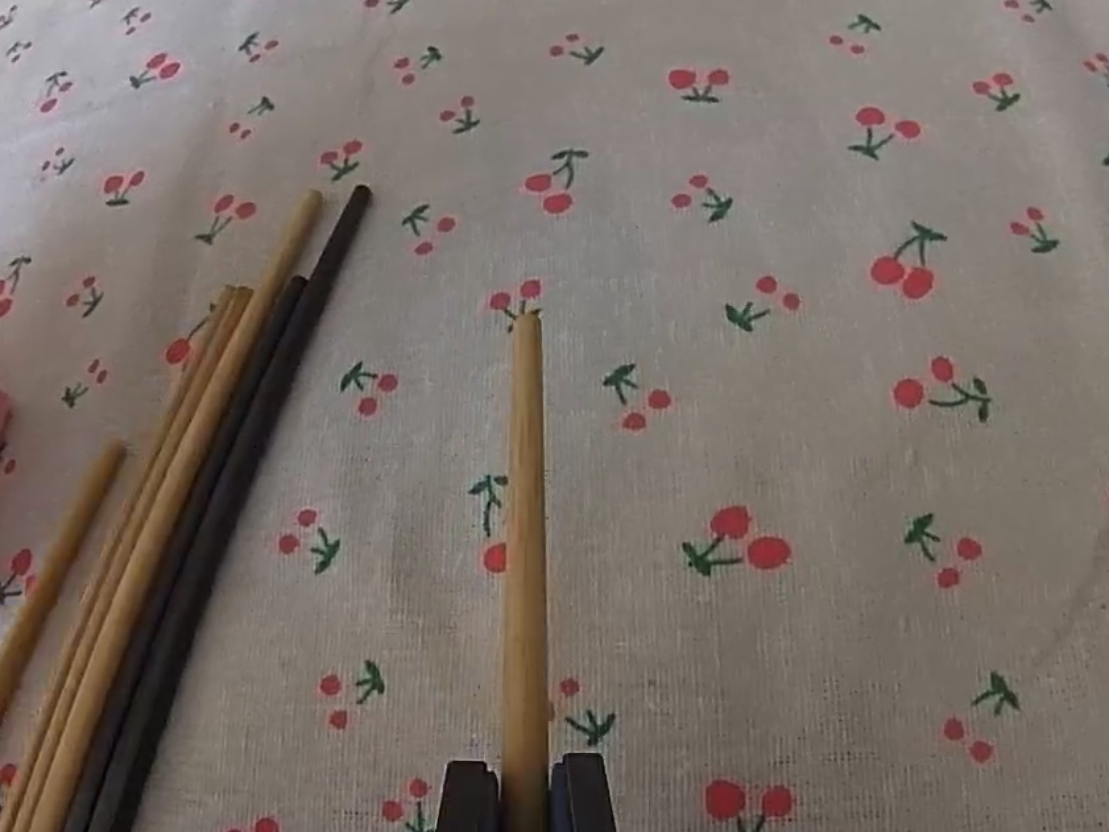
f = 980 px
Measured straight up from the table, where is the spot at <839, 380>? The spot at <839, 380> is 0.000 m above the table.
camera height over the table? The lens's height over the table is 0.155 m.
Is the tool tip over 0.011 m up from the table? Yep
